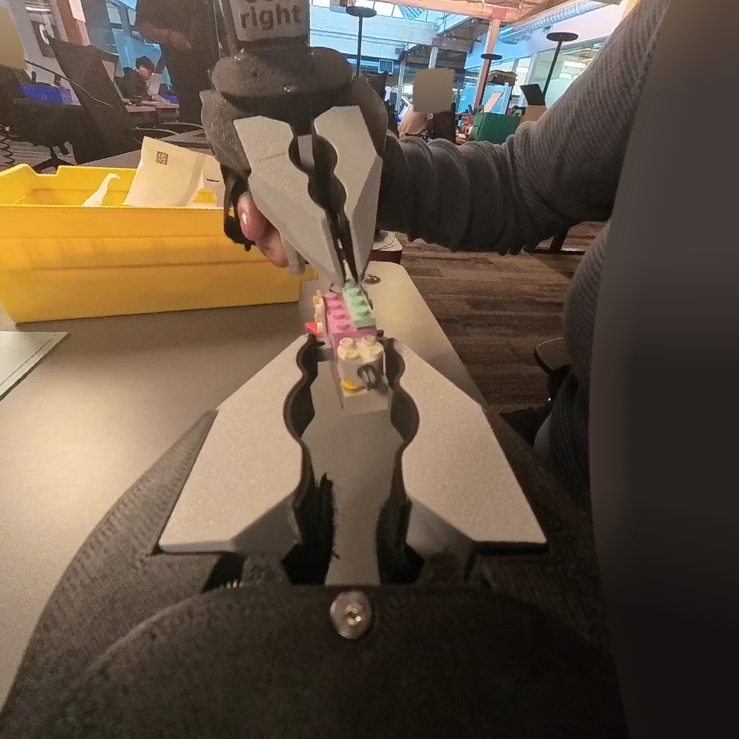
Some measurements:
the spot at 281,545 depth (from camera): 2.7 in.
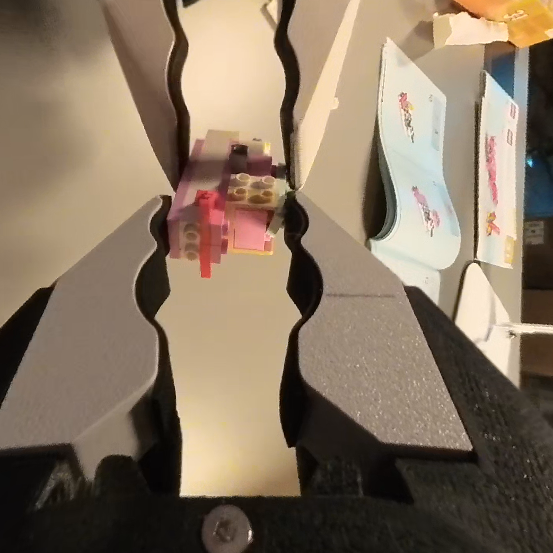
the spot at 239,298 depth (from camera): 10.2 in.
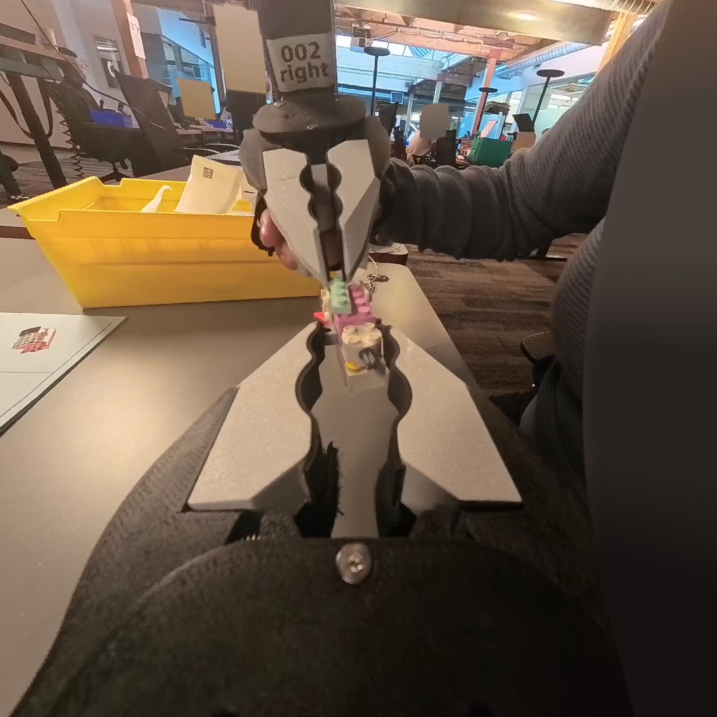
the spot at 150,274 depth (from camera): 12.8 in.
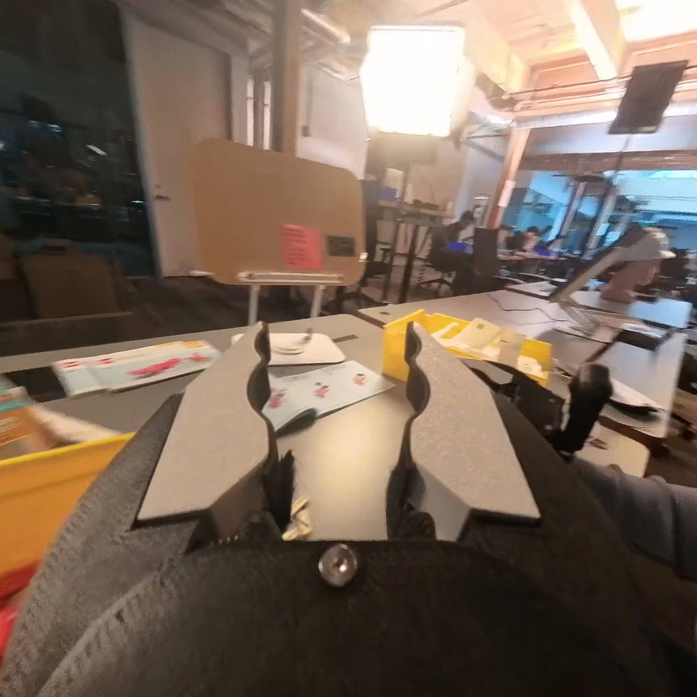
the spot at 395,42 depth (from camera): 28.1 in.
